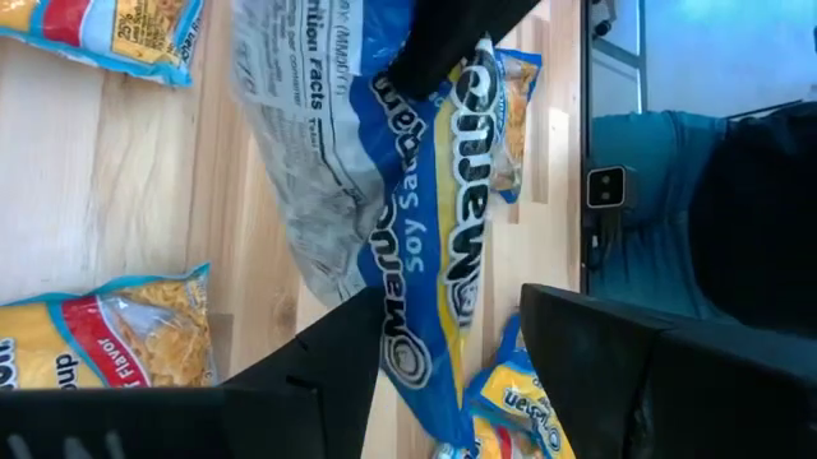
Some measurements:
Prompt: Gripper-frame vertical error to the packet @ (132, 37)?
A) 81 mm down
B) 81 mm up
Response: B)

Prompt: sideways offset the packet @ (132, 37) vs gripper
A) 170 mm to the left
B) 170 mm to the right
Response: A)

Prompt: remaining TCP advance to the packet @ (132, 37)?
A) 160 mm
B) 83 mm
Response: A)

